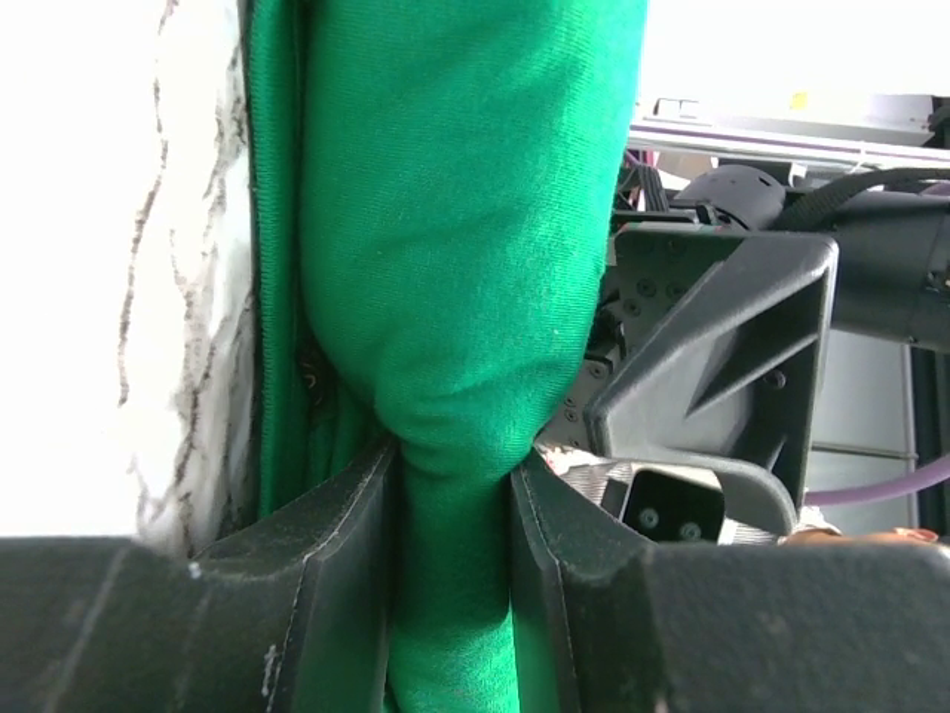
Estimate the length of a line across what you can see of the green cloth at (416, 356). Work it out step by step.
Real size ≈ 6.3 cm
Edges: (263, 356), (581, 356)
Size in the image = 581 - 263 = 318 px
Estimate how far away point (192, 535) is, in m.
0.10
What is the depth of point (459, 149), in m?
0.10
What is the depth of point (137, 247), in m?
0.07
